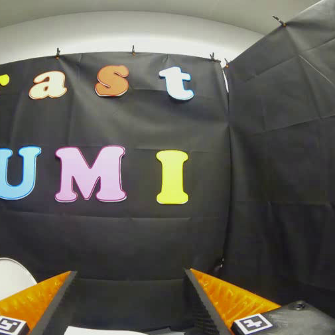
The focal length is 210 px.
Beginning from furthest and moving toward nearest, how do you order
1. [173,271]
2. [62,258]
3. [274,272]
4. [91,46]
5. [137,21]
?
[137,21] → [91,46] → [173,271] → [62,258] → [274,272]

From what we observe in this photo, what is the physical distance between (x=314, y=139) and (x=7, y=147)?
155.6 cm

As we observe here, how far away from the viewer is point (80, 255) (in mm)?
978

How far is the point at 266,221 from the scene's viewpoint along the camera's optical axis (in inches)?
36.78

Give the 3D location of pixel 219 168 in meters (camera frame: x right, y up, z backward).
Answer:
(0.306, -0.002, -1.220)

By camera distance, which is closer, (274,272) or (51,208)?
(274,272)

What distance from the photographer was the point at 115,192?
1075 millimetres

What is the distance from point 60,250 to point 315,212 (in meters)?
1.237

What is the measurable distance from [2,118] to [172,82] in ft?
3.659

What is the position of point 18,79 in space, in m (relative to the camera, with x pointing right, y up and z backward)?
(-0.977, 0.722, -1.068)

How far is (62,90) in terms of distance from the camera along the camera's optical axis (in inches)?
44.65

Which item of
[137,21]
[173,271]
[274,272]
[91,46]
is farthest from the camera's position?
[137,21]

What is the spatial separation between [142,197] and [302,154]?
81.7 cm

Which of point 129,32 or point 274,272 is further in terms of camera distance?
point 129,32

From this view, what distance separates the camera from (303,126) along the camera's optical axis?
0.759 m

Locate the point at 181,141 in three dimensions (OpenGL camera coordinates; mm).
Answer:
(81, 168, -1206)

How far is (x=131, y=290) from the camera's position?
3.296 feet

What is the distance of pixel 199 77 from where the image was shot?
1.338 m

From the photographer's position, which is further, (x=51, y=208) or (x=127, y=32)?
(x=127, y=32)

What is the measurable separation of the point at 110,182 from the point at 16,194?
551mm

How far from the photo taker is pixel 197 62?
4.499 feet

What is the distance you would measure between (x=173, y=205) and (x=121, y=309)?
796 mm

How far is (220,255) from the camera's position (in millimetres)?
1145
